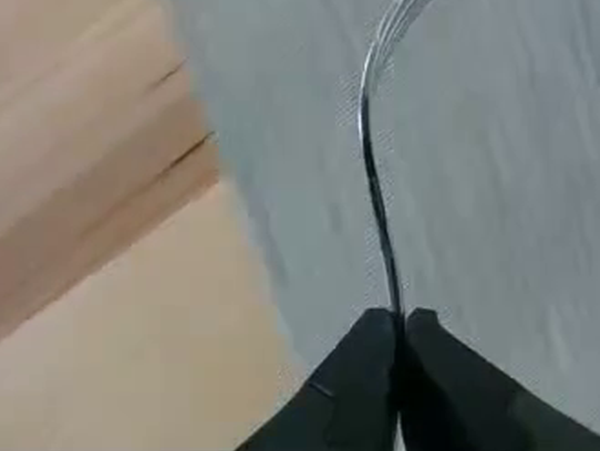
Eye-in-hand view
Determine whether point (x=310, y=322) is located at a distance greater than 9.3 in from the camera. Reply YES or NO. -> NO
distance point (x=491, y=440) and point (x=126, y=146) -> Point (x=491, y=440) and point (x=126, y=146) sit about 5.0 in from each other.
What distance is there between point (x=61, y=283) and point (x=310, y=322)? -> The straight-line distance between point (x=61, y=283) and point (x=310, y=322) is 2.6 in.
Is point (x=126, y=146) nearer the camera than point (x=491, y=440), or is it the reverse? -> Between point (x=126, y=146) and point (x=491, y=440), the one closer to the camera is point (x=491, y=440).
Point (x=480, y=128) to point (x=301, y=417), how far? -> Straight-line distance, point (x=480, y=128) to point (x=301, y=417): 4.8 in.
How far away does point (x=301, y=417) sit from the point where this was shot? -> The image puts point (x=301, y=417) at a depth of 2.6 in.
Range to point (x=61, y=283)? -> The distance from the camera to point (x=61, y=283) is 6.3 in.
